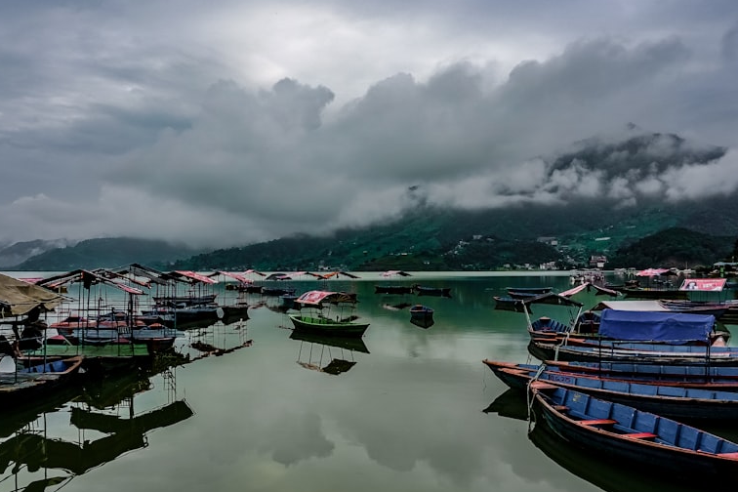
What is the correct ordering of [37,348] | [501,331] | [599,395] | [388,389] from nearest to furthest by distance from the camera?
[599,395]
[388,389]
[37,348]
[501,331]

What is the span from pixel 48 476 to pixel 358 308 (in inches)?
1838

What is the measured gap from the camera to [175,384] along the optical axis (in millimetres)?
22040

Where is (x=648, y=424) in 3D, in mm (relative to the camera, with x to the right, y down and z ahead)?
(6800, 4349, 12814)

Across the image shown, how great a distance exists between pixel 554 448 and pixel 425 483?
14.1 ft

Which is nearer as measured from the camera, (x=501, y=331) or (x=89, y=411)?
(x=89, y=411)

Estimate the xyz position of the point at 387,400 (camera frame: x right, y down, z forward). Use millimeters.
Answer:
(650, 5511, 18803)

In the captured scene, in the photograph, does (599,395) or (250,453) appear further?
(599,395)

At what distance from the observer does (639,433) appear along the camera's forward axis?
12472 millimetres

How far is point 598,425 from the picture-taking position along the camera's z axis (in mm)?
13245

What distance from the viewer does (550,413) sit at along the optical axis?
1449 cm

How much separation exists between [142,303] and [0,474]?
62.4 metres

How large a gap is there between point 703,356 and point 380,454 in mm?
14994

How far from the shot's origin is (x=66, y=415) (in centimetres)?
1789

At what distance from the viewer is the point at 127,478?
12141 millimetres

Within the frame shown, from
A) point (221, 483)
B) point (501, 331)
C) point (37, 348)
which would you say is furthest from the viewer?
point (501, 331)

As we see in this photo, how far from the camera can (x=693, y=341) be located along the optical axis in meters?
19.7

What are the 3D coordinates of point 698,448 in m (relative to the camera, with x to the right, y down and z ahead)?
(7.15, 4.41, 11.43)

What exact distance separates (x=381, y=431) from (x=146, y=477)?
20.5 feet

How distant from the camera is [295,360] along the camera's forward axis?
89.4ft

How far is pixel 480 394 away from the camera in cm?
1951

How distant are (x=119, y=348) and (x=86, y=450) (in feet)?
40.8

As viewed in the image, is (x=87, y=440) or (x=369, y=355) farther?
(x=369, y=355)
